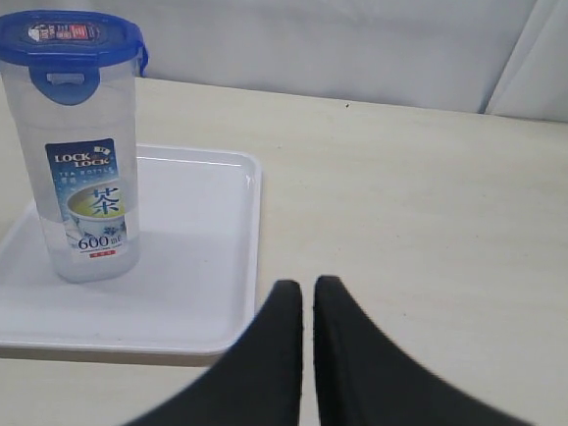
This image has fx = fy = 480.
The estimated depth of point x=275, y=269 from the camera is 0.408 meters.
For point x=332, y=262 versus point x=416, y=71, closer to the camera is point x=332, y=262.
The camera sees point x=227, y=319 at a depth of 0.363 meters.
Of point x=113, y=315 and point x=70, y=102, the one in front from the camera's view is point x=70, y=102.
